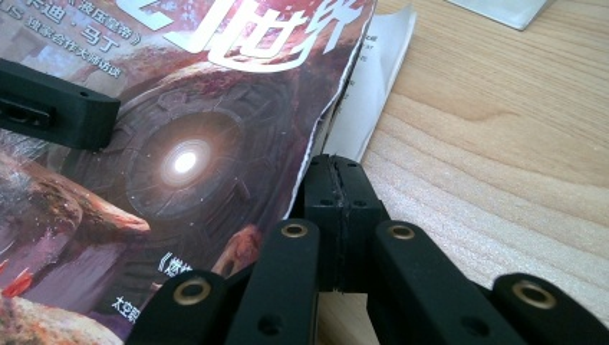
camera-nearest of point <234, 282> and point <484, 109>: point <234, 282>
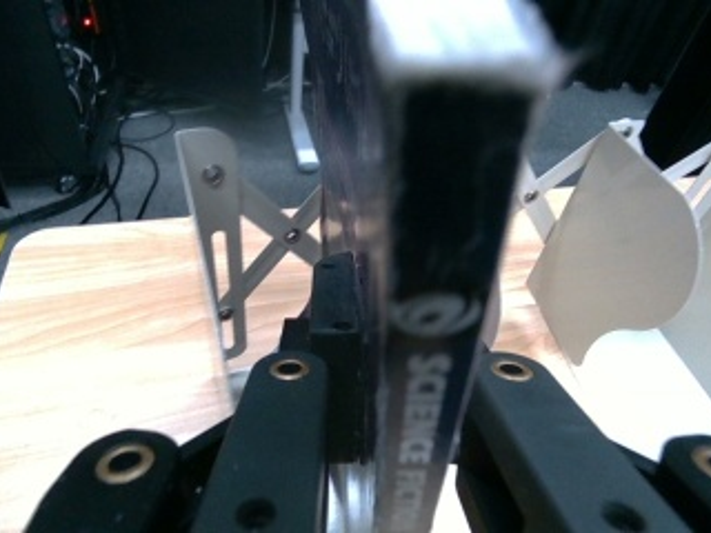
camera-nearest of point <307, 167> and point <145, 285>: point <145, 285>
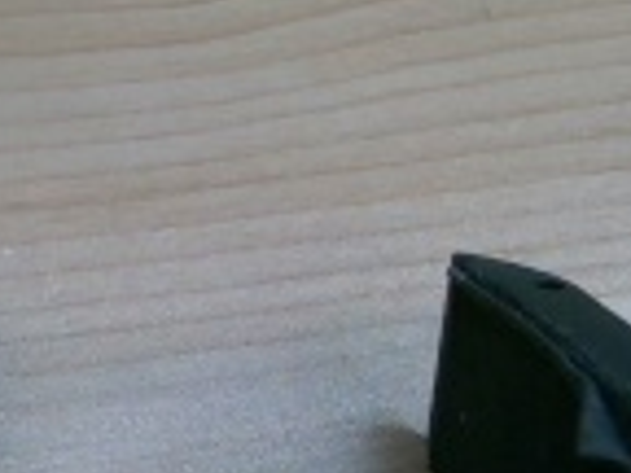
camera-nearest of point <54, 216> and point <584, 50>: point <54, 216>
